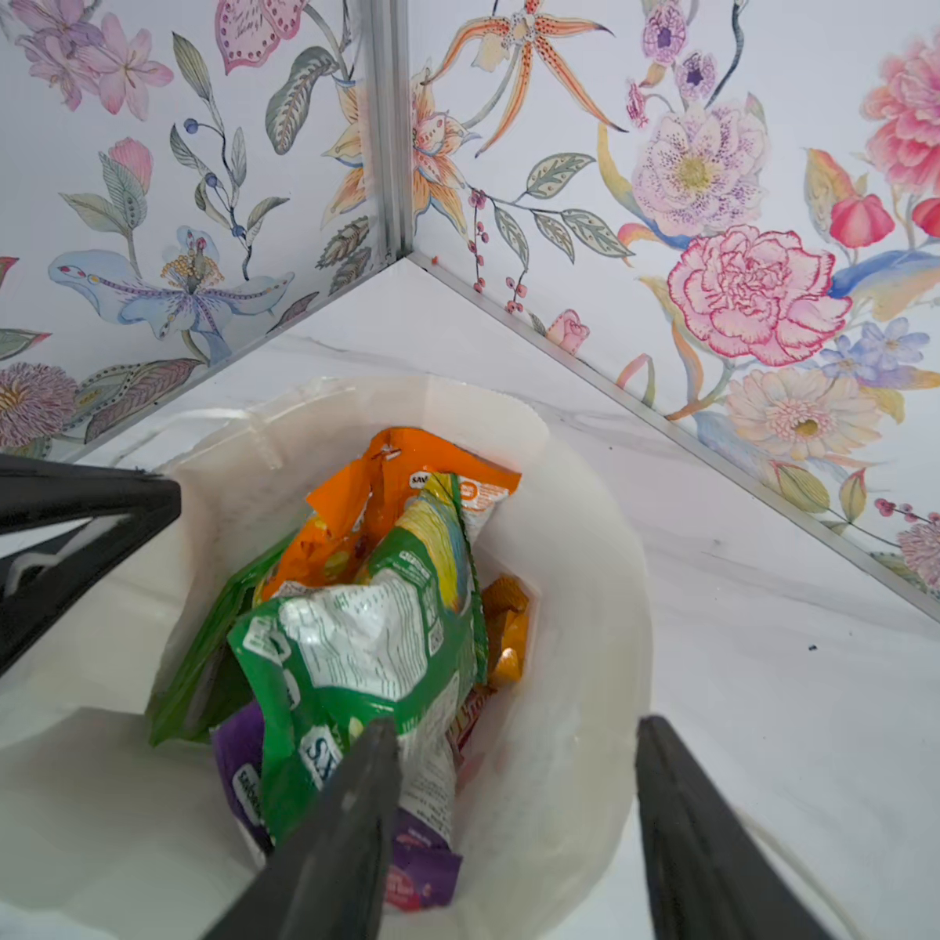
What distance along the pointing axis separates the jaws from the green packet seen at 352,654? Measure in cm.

around 8.6 centimeters

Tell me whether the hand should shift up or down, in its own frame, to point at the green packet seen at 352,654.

down

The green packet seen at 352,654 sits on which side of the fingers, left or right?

left

